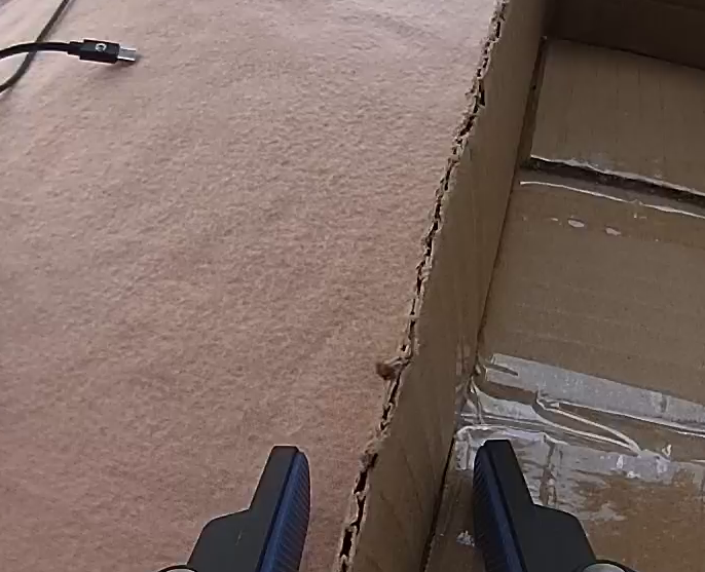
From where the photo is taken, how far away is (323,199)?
18.4 centimetres

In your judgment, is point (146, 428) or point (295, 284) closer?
point (146, 428)

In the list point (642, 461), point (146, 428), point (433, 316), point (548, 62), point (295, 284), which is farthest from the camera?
point (548, 62)

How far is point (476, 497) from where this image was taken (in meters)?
0.115

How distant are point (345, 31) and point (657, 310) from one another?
0.538 ft

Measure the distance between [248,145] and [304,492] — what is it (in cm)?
12.5

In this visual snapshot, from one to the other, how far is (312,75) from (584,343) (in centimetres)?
13.9

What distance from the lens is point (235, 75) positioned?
228 millimetres

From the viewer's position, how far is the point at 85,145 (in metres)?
0.213

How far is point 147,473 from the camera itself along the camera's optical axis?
5.43 inches

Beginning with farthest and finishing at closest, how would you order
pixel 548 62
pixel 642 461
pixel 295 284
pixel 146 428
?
pixel 548 62
pixel 295 284
pixel 146 428
pixel 642 461

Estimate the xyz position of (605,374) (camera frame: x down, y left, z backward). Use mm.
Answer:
(21, -59, -139)

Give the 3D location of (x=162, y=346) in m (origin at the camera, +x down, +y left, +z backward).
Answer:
(0.015, 0.049, -0.158)

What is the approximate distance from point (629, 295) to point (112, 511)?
5.41 inches

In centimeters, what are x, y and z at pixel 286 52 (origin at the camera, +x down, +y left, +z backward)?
(-9.1, 2.7, -23.5)

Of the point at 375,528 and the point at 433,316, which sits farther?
the point at 433,316

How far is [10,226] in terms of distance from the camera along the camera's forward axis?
19.3 centimetres

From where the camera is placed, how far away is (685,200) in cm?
16.9

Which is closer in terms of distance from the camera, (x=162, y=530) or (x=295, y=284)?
(x=162, y=530)

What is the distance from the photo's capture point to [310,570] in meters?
0.121

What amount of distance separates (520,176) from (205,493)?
123 millimetres

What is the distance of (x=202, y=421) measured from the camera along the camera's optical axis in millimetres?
145
